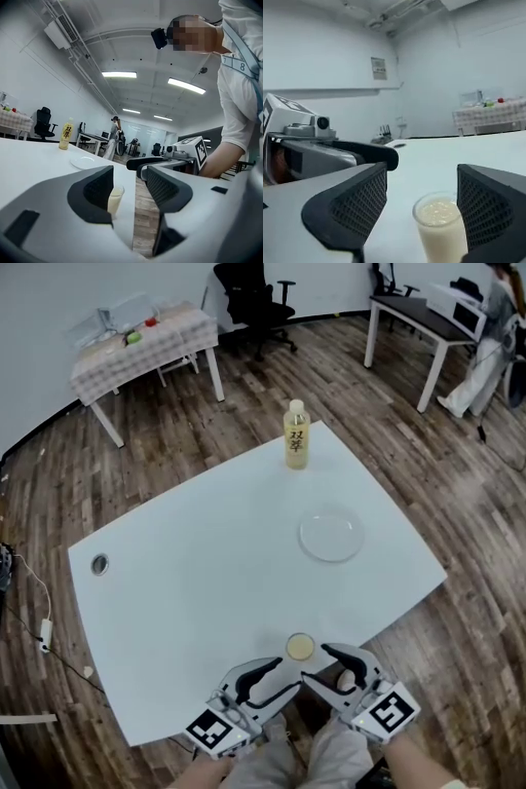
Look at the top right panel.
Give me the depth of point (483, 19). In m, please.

~1.95 meters

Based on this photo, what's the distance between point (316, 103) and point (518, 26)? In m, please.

~3.97 meters

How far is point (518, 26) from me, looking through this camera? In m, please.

~1.58 meters

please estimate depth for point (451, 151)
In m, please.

~0.50 meters

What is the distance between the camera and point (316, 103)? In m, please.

~2.38 meters

